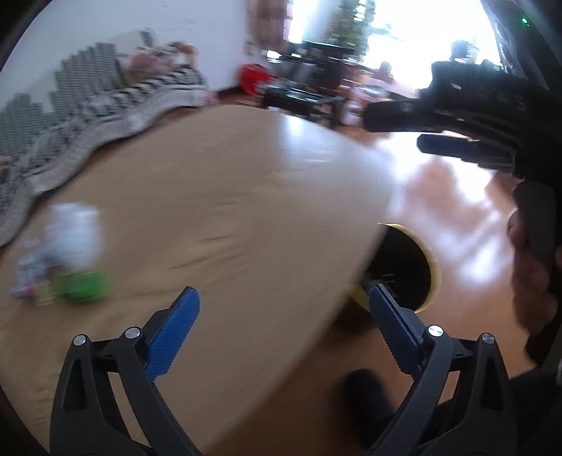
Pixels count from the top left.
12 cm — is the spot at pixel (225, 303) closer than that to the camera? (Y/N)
N
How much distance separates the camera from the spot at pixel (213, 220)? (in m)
I'd say 0.246 m.
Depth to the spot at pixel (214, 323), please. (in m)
It's roughly 0.171 m from the lens.
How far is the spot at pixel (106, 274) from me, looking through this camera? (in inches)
Roughly 7.4 in from the viewpoint.
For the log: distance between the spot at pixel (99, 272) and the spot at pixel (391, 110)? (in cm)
Somewhere around 32.0 cm.
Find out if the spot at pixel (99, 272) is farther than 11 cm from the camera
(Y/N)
Y
